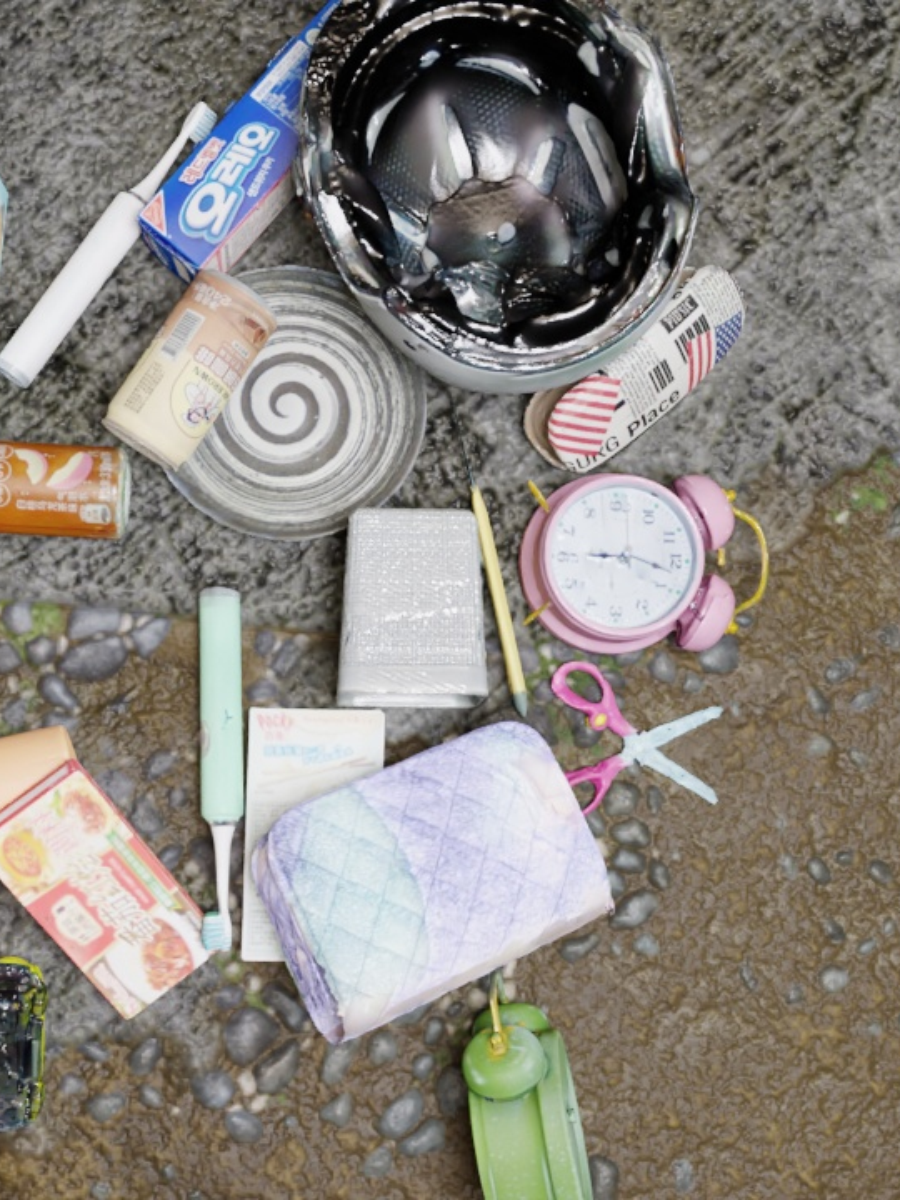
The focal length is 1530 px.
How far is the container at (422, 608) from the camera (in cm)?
94.2
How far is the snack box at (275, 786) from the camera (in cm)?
95.3
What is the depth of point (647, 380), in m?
0.932
